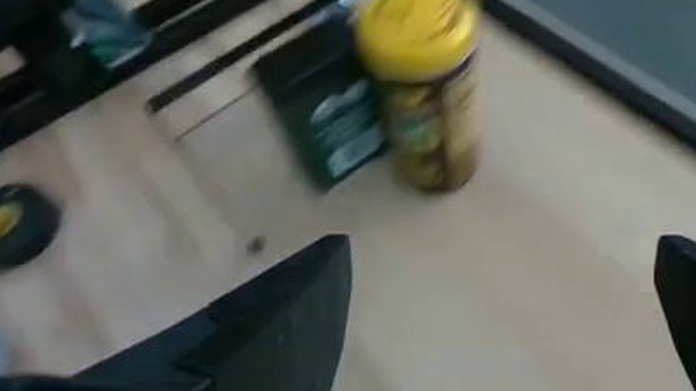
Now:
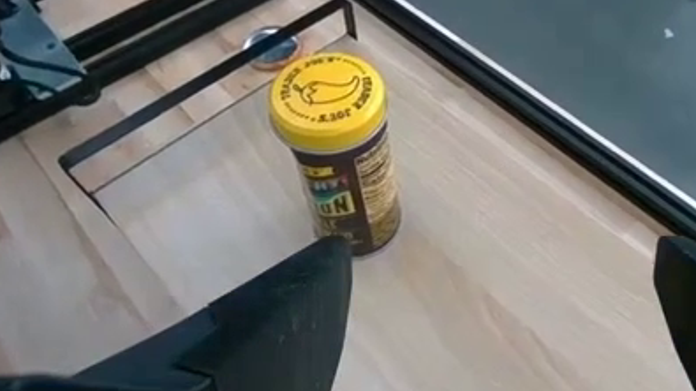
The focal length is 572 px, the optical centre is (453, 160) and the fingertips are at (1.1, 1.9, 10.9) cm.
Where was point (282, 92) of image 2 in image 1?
[372, 20]
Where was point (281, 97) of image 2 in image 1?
[371, 25]
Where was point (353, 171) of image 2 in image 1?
[441, 100]
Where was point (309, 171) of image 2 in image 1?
[399, 101]
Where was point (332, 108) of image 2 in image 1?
[423, 33]
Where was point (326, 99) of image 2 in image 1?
[417, 24]
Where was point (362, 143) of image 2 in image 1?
[451, 69]
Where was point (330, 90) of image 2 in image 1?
[420, 15]
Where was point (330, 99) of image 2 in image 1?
[421, 24]
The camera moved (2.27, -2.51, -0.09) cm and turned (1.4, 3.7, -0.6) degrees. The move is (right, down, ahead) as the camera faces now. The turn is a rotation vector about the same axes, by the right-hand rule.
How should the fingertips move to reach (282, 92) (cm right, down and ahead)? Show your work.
In image 1: (372, 20)
Lens distortion: small
With the camera's turn undone = (372, 20) rotated by (-1.4, -3.7, 0.6) degrees = (336, 32)
Shift in y = 32 - 92 = -60 px
Pixels from centre = 32 - 160 = -128 px
Depth = (focal length × move down - pixels from centre × move ahead) / shift = (572 × (-2.51) - (-128) × (-0.09)) / (-60) = (-1435.72 - 11.52) / (-60) = -1447.24 / (-60) = 24.1 cm
Right of the camera = (x - centre x) × depth / focal length = (282 - 453) × 24.1 / 572 = -7.2 cm
Down from the camera = (y - centre y) × depth / focal length = (92 - 160) × 24.1 / 572 = -2.9 cm
Offset = (right, down, depth) - fingertips = (-7.2, -2.9, 24.1) - (1.1, 1.9, 10.9) = (-8.3, -4.8, 13.2) cm
Between the fingers? no
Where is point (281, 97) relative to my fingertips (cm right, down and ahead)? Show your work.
In image 1: (371, 25)
Lens distortion: small
With the camera's turn undone = (371, 25) rotated by (-1.4, -3.7, 0.6) degrees = (335, 37)
Shift in y = 37 - 97 = -60 px
Pixels from centre = 37 - 160 = -123 px
Depth = (focal length × move down - pixels from centre × move ahead) / shift = (572 × (-2.51) - (-123) × (-0.09)) / (-60) = (-1435.72 - 11.07) / (-60) = -1446.79 / (-60) = 24.1 cm
Right of the camera = (x - centre x) × depth / focal length = (281 - 453) × 24.1 / 572 = -7.2 cm
Down from the camera = (y - centre y) × depth / focal length = (97 - 160) × 24.1 / 572 = -2.7 cm
Offset = (right, down, depth) - fingertips = (-7.2, -2.7, 24.1) - (1.1, 1.9, 10.9) = (-8.3, -4.6, 13.2) cm
Between the fingers? no
